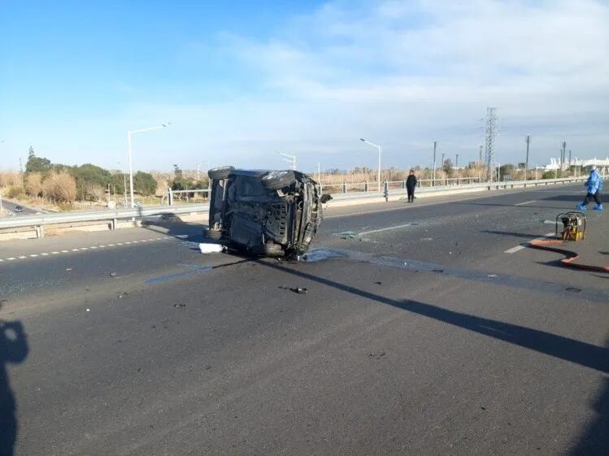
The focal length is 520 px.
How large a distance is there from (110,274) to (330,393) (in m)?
6.76

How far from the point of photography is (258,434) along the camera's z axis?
383 cm

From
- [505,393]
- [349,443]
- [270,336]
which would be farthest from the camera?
[270,336]

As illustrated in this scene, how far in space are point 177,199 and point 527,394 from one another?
39404 mm

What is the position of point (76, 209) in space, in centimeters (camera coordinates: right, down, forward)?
(-1514, -124, 3450)

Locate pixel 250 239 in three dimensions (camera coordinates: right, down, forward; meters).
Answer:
(-1.19, 0.25, 11.30)

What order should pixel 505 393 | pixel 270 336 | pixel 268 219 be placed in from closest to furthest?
1. pixel 505 393
2. pixel 270 336
3. pixel 268 219

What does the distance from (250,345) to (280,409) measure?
5.28 feet

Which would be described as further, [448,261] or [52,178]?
[52,178]

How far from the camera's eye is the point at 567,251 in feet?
38.3

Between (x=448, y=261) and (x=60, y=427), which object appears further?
(x=448, y=261)

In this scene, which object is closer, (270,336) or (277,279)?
(270,336)

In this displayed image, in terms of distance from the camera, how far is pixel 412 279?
9.23m

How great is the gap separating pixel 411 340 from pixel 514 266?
18.0 feet

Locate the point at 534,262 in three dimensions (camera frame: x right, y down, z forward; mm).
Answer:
(4824, 716, 10875)

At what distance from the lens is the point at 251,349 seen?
563 cm

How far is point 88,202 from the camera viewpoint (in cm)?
4444

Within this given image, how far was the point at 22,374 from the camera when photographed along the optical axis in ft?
16.4

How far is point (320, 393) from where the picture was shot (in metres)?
4.49

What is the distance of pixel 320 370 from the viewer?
5020 millimetres

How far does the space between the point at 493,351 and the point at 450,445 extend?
2093mm

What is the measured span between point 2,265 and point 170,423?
922cm

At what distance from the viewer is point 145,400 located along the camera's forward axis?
4.41m
